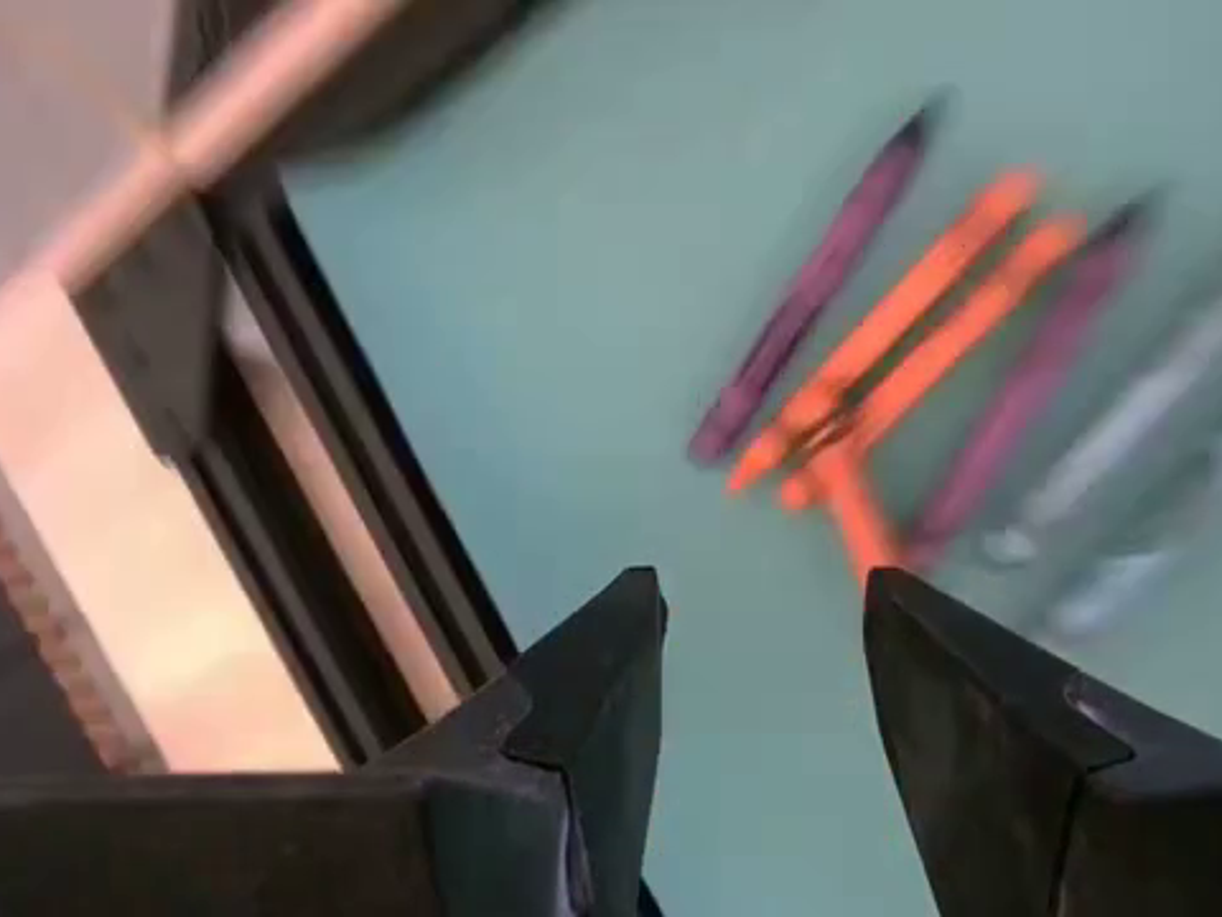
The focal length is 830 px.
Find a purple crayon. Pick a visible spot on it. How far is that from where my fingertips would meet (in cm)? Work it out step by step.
Where the fingertips would meet: at (763, 612), depth ≈ 11.0 cm
Purple crayon: at (879, 189), depth ≈ 15.8 cm
Ahead = object depth - fingertip depth = 15.8 - 11.0 = 4.8 cm
Right of the fingertips ≈ 2.7 cm
Down from the fingertips ≈ -7.2 cm
Distance = √(ahead² + right² + down²) = √(4.8² + 2.7² + (-7.2)²) = 9.1 cm
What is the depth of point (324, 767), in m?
0.211
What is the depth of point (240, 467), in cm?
20.6
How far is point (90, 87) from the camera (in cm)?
20.9
